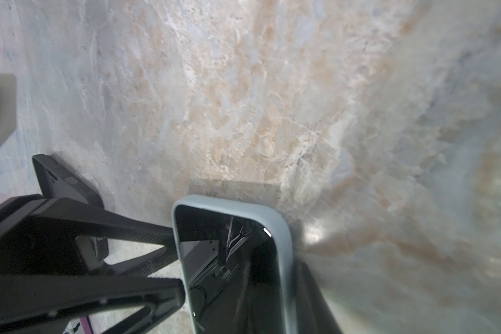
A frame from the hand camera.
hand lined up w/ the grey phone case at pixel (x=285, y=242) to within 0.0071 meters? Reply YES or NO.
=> NO
